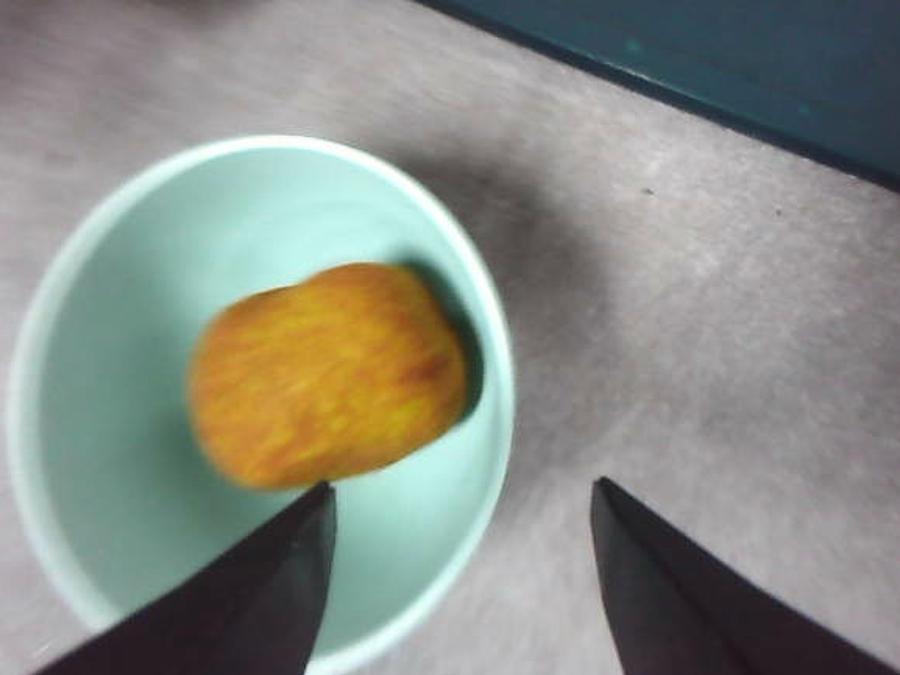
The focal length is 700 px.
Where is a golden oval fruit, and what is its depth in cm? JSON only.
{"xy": [328, 373], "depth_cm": 16.2}
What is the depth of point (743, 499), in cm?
18.2
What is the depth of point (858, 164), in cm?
18.1
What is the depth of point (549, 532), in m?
0.192
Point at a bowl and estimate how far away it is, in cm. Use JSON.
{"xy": [120, 353], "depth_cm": 18.8}
